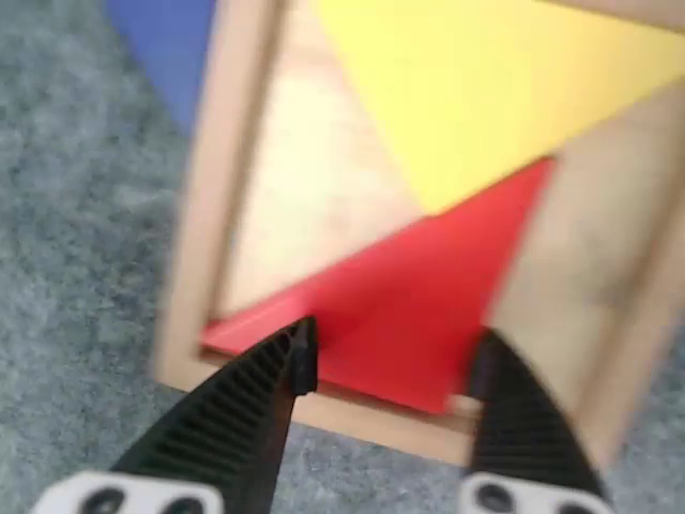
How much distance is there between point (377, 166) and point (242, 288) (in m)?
0.05

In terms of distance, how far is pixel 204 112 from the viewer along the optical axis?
11.4 centimetres

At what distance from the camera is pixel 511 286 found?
121 mm

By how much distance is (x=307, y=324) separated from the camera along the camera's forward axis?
0.12m

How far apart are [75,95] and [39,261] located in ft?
0.15

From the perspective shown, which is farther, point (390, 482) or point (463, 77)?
point (390, 482)

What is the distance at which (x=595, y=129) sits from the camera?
109mm

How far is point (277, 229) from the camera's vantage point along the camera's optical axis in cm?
12.4

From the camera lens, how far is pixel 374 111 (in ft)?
0.36

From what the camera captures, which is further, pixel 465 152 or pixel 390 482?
pixel 390 482

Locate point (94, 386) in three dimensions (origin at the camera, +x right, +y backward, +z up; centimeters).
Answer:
(-7.4, -14.0, -3.7)

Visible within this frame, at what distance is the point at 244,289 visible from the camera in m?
0.13

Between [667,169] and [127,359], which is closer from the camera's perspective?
[667,169]

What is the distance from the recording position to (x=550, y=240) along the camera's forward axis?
0.12 metres

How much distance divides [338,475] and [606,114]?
0.379 feet

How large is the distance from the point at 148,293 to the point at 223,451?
63 millimetres

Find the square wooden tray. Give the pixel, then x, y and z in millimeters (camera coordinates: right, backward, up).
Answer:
[230,130], at (-29, -114, 30)

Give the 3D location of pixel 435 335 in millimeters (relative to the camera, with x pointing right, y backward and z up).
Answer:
(21, -123, -20)
